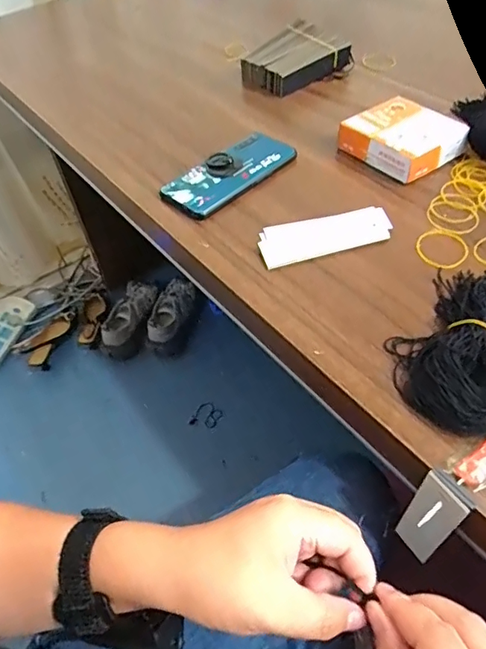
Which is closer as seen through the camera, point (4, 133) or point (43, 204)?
point (4, 133)

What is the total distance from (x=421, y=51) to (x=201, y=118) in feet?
2.27

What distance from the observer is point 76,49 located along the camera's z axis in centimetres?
109.4

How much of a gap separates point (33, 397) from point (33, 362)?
97 millimetres

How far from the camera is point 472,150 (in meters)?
0.55

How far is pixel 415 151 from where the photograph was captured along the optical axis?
1.702 ft

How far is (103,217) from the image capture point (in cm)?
135.9

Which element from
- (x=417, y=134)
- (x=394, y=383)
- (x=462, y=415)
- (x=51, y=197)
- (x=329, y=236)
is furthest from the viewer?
(x=51, y=197)

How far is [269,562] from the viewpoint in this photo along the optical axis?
0.843ft

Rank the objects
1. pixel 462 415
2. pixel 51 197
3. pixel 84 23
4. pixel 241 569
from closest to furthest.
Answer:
1. pixel 241 569
2. pixel 462 415
3. pixel 84 23
4. pixel 51 197

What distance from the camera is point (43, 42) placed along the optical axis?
40.83 inches

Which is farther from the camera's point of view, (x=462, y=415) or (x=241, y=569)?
(x=462, y=415)

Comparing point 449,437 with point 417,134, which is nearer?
point 449,437

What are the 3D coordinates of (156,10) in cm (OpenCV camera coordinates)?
(-18.7, -67.6, 105.2)

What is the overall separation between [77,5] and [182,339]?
2.548ft

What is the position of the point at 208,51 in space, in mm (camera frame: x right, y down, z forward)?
(-53, -419, 747)

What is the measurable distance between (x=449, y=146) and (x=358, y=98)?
0.23 metres

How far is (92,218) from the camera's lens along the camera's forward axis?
136.5cm

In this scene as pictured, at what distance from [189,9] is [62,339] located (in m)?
0.86

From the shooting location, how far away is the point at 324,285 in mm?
447

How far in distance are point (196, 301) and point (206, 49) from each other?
2.315 feet

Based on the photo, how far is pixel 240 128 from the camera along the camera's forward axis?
2.271 feet

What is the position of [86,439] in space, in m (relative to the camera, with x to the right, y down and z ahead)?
(-0.409, 0.299, 1.275)
